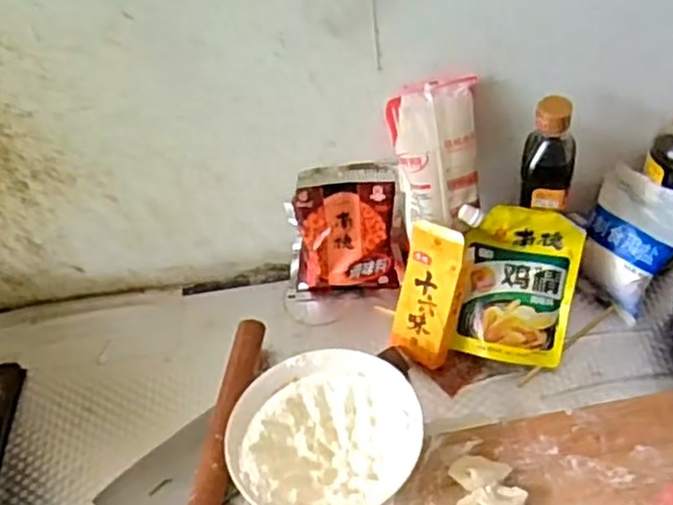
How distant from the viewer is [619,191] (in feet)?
2.462

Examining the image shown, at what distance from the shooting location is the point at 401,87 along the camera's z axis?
68.4 centimetres

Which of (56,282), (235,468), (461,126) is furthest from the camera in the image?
(56,282)

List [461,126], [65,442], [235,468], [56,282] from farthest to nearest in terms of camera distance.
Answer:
[56,282], [65,442], [461,126], [235,468]

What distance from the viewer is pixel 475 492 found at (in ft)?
2.015

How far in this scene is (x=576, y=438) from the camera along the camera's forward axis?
0.654m

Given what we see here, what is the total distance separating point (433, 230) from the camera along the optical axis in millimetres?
691

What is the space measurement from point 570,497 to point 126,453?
0.439m

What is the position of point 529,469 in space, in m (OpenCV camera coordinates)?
(0.177, 0.200, 0.635)

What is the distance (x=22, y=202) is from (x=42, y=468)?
0.268 metres

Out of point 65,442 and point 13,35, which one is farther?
point 65,442

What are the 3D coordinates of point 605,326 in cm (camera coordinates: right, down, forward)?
(29.5, 8.1, 75.5)

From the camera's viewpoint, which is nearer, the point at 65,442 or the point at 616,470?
the point at 616,470

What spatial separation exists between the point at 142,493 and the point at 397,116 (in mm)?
435

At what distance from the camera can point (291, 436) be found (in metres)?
0.661

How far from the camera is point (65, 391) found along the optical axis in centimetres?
79.7

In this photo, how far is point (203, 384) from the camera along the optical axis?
78.7 cm

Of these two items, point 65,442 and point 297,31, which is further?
point 65,442

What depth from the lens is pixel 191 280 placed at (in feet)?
2.874

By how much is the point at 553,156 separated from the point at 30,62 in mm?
466

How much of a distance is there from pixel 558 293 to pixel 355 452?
0.261m

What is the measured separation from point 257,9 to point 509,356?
410 mm

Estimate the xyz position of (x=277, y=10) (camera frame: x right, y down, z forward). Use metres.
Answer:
(-0.048, -0.206, 0.638)
